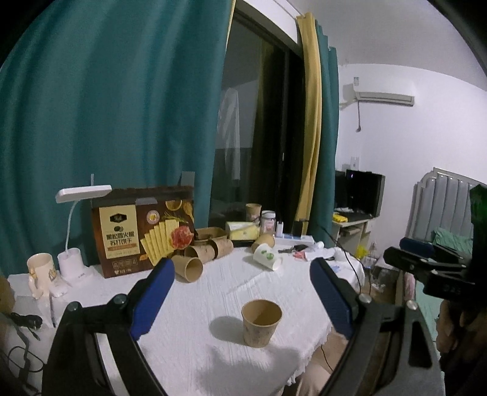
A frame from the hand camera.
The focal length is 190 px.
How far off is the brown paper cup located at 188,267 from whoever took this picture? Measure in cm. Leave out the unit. 53.0
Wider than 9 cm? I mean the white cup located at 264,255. no
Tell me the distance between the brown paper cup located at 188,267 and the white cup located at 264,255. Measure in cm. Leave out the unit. 24.7
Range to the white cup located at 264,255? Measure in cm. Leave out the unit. 59.9
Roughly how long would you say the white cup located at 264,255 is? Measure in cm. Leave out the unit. 9.8
